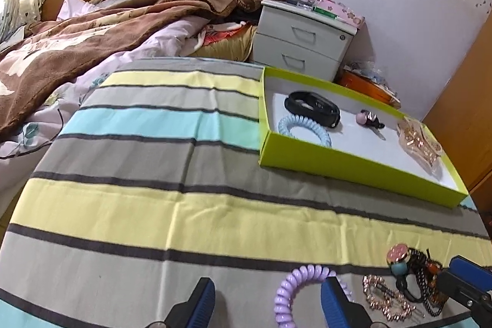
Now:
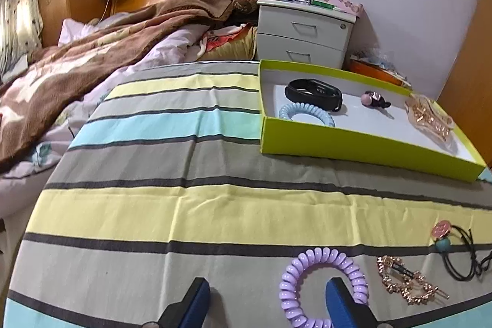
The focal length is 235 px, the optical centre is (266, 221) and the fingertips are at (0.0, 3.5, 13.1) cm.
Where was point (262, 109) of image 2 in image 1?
[264, 119]
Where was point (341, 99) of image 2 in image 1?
[338, 116]
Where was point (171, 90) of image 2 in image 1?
[170, 85]
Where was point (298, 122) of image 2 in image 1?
[298, 139]
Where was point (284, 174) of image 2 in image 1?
[281, 188]
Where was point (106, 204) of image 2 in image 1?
[100, 202]
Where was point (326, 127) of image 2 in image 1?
[324, 147]
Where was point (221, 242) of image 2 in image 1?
[218, 254]
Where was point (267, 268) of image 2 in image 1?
[262, 282]
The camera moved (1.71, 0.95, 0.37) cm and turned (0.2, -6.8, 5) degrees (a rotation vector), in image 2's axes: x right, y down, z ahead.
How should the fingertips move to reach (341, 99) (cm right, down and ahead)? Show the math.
Same point in image 1: (338, 116)
Lens distortion: too large to triangulate
Estimated depth ≈ 22.5 cm
Right of the camera ≈ 8.2 cm
Down from the camera ≈ -13.5 cm
From the fingertips = (right, down, depth) - fingertips = (8.2, -13.5, 22.5) - (0.0, 3.5, 13.1) = (8.2, -17.0, 9.4) cm
Would the fingertips close on that exact spot? no
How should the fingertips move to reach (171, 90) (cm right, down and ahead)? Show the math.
Same point in image 1: (170, 85)
Lens distortion: too large to triangulate
Estimated depth ≈ 24.1 cm
Right of the camera ≈ -11.8 cm
Down from the camera ≈ -16.2 cm
From the fingertips = (right, down, depth) - fingertips = (-11.8, -16.2, 24.1) - (0.0, 3.5, 13.1) = (-11.8, -19.7, 11.0) cm
Would the fingertips close on that exact spot? no
